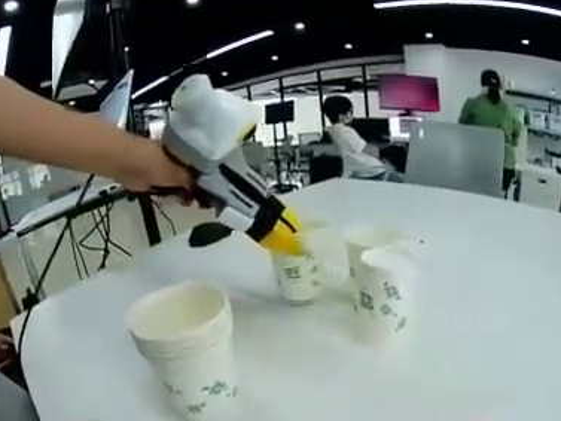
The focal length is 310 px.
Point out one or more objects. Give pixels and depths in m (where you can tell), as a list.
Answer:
- upside-down cup [386, 292]: 0.265 m
- worktop [546, 389]

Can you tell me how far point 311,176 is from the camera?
4.71 m

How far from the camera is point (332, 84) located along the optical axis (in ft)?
18.34

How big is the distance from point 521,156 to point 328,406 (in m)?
2.86

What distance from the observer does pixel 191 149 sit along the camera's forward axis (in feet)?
0.88

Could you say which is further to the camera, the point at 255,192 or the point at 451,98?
the point at 451,98

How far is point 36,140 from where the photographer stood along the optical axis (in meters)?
0.23

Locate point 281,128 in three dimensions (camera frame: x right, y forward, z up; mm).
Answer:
(25, 5167, 1384)

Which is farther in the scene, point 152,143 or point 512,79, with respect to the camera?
point 512,79

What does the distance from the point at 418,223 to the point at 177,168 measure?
543 millimetres

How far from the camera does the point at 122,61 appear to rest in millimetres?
679

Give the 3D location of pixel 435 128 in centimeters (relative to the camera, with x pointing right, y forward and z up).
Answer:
(68.1, 126.9, 40.1)

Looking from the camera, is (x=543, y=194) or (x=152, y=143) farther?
(x=543, y=194)

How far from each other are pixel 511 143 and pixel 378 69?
3.86m

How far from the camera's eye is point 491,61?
12.580 ft

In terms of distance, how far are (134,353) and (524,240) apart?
73.2 cm

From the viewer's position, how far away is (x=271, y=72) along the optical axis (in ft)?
19.31

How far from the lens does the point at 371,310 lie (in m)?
0.27
